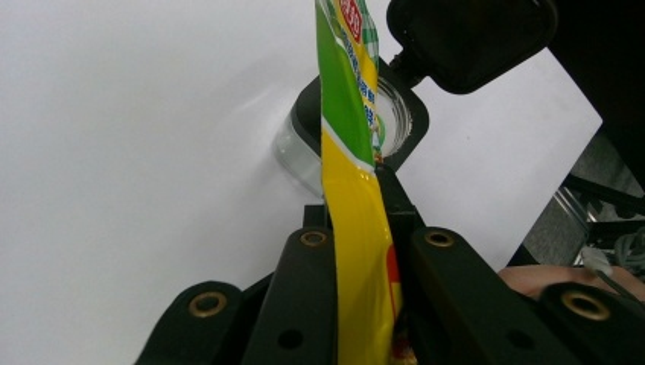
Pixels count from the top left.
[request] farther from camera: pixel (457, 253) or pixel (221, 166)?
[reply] Pixel (221, 166)
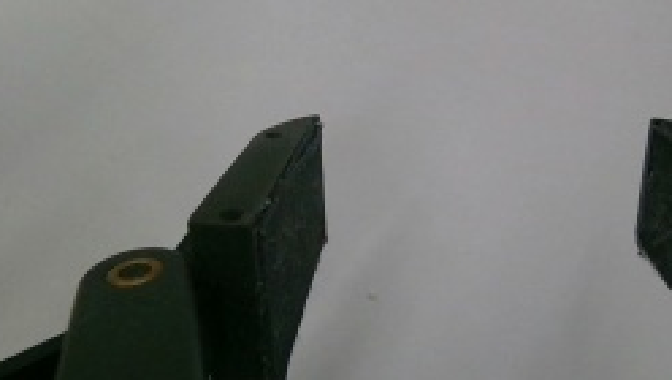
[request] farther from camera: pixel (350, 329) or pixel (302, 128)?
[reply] Pixel (350, 329)
